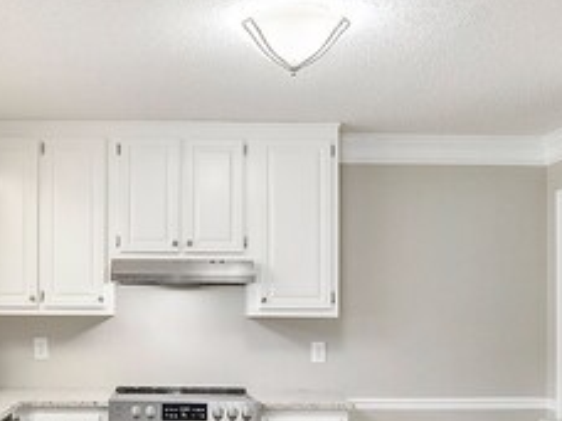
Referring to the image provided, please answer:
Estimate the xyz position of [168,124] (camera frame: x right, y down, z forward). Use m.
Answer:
(-0.63, -0.46, 4.23)

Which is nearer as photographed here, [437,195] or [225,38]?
[225,38]

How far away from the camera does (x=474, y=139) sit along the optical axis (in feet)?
15.7

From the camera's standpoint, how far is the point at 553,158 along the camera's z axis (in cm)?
478

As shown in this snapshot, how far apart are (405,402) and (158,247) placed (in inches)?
68.6

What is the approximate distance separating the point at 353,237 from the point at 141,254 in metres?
1.30

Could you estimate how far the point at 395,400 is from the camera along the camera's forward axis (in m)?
4.55

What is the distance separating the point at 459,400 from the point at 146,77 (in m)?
2.66

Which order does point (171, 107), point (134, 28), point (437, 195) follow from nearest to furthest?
point (134, 28), point (171, 107), point (437, 195)

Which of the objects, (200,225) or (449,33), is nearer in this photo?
(449,33)

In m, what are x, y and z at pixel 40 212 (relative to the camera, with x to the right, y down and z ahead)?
(-1.33, 0.01, 4.08)

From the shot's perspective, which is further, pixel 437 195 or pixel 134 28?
pixel 437 195

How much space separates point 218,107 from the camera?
158 inches

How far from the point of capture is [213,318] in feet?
14.5

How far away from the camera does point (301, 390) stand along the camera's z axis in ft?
14.4

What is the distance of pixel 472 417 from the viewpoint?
4619 millimetres

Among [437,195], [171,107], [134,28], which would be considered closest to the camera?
[134,28]

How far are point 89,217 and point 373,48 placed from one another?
1.81 m

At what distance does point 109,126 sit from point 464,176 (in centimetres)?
213

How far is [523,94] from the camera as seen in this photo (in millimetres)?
3926

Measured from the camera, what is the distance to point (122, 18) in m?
2.77

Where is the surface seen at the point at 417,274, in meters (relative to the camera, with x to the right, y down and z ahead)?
(0.79, 0.40, 4.67)

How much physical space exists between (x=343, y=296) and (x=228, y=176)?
1.02 m
